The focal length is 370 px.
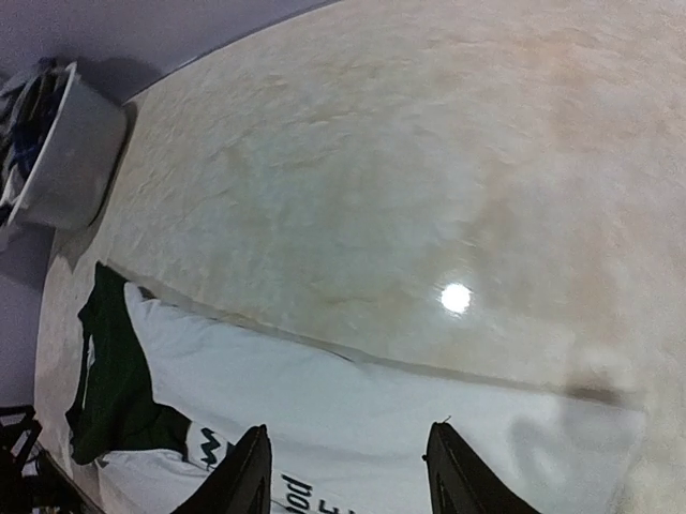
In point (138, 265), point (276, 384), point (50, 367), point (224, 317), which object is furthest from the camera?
point (50, 367)

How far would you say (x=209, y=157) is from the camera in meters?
0.397

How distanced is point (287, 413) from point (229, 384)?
6.5 centimetres

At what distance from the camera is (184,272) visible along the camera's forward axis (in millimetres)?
368

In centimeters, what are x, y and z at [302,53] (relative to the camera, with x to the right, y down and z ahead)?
(-4.8, -23.3, 37.4)

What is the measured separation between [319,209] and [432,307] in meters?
0.127

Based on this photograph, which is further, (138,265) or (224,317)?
(138,265)

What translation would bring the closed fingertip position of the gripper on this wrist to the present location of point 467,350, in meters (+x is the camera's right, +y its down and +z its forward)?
(0.080, 0.010, 0.134)

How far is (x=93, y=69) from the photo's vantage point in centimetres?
52.1

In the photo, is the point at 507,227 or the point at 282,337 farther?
the point at 282,337

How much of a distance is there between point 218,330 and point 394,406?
0.170 metres

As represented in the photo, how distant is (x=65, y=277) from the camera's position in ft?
1.752

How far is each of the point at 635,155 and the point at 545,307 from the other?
134mm

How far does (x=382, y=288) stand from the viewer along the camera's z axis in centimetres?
26.5

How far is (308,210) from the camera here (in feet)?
1.025

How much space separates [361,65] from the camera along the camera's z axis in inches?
12.96

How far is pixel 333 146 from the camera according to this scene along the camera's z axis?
12.51 inches

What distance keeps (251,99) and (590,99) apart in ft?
1.145

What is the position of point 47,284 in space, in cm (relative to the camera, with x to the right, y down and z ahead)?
(-61.6, 5.9, 58.3)

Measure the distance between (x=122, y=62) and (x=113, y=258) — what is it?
36.7 cm

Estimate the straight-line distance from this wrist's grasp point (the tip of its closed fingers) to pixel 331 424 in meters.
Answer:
0.179

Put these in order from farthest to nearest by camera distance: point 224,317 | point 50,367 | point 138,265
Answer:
point 50,367, point 138,265, point 224,317

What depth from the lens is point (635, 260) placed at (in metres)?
0.188

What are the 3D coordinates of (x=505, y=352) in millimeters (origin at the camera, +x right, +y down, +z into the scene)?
(104, 63, 216)

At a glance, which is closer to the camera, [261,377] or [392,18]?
[261,377]

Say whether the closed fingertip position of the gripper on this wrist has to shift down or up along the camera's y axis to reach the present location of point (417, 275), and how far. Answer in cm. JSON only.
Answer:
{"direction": "up", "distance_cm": 3.9}

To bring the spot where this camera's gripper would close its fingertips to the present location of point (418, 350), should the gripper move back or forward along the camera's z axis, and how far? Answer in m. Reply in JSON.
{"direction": "forward", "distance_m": 0.149}
